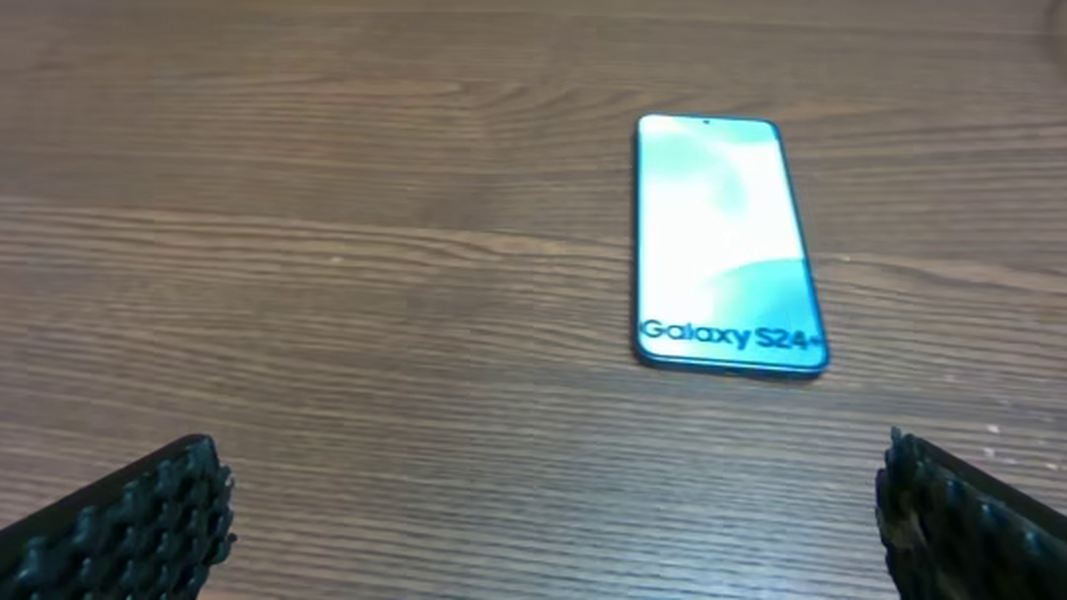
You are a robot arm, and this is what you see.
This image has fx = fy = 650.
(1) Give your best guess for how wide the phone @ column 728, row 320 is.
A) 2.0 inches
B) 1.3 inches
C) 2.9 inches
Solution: C)
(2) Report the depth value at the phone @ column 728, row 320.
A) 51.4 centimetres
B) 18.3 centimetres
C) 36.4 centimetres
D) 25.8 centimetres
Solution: D)
